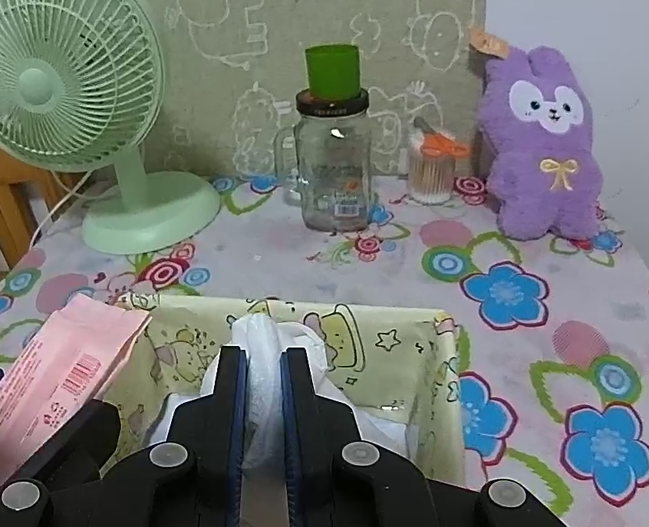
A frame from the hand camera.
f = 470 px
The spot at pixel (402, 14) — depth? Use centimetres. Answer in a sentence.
The distance from the camera to the spot at pixel (402, 14) is 48.8 cm.

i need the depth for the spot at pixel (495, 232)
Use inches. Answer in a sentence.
The estimated depth of the spot at pixel (495, 232) from the camera is 19.2 in.

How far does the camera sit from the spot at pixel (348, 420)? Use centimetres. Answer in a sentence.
The spot at pixel (348, 420) lies at roughly 9.6 cm from the camera.

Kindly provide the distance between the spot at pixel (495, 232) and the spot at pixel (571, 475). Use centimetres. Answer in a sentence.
The segment joining the spot at pixel (495, 232) and the spot at pixel (571, 475) has a length of 28.6 cm.

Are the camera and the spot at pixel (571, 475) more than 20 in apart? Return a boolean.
false

